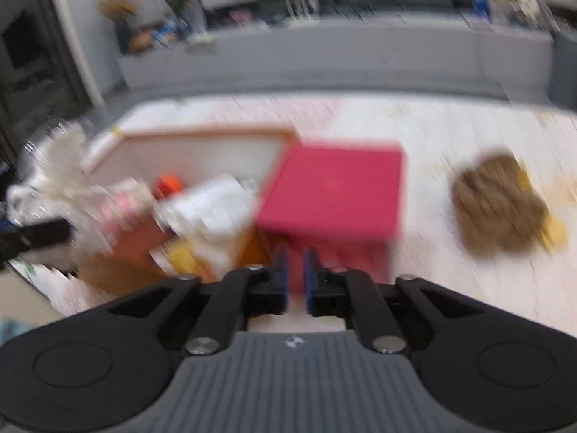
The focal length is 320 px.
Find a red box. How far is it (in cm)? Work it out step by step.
Pixel: (331, 199)
Edges: (256, 216), (398, 220)
Apparent size = √((398 - 256)² + (220 - 216)²) = 142 px
Physical size ≈ 11.1 cm
Distance = focal length × physical size / apparent size = 320 × 11.1 / 142 = 25.0 cm
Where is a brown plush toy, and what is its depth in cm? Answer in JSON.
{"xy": [498, 209], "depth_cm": 29.0}
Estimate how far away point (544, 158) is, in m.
0.391
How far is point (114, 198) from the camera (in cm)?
36.6
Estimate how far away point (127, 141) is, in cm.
44.0
